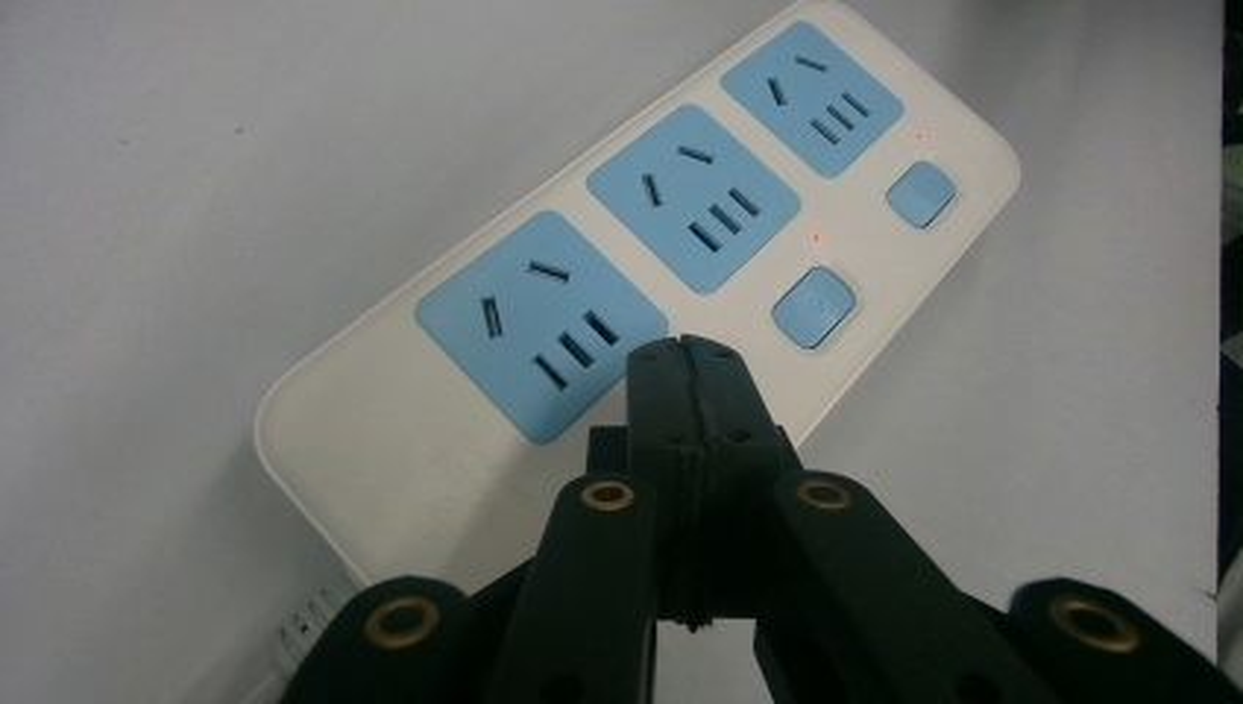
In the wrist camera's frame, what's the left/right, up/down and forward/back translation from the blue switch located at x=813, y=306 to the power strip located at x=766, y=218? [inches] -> Left by 0.3in / up by 0.7in / forward by 0.2in.
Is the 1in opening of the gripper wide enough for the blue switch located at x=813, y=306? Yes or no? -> Yes.
